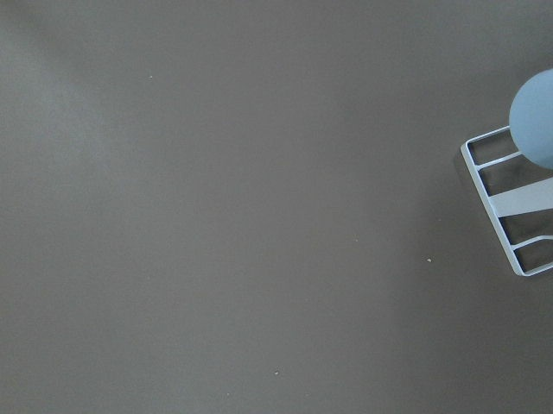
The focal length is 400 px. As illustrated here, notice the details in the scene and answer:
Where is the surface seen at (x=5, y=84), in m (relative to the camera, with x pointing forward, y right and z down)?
(0.452, -0.307, -0.141)

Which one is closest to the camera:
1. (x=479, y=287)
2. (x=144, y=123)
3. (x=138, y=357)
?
(x=479, y=287)

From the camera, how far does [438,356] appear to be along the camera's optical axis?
14.43 inches

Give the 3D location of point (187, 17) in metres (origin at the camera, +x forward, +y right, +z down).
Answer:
(0.433, -0.097, -0.207)

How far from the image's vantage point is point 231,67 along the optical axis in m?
0.421

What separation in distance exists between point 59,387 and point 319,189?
33.2cm

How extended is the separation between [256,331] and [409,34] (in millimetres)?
331

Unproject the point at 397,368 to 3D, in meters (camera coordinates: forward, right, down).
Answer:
(0.370, 0.110, 0.147)

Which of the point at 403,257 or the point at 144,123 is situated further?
the point at 144,123

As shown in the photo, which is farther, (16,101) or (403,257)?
(16,101)

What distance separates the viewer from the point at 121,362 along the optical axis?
402mm

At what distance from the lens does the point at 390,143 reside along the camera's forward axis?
0.392 meters

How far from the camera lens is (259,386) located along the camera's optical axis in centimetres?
38.3

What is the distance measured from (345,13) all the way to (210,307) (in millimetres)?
328

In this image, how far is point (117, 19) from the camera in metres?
0.443

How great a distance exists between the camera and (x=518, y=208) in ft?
1.054

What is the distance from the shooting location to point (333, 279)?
38.5 centimetres

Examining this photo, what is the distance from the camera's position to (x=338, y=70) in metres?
0.406

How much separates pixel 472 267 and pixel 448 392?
4.54 inches

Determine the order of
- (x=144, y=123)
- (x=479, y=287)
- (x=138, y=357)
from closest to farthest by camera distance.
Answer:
(x=479, y=287) → (x=138, y=357) → (x=144, y=123)

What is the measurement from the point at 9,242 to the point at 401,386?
1.396ft

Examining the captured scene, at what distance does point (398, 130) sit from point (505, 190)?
0.114 m

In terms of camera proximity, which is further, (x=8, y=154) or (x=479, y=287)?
(x=8, y=154)
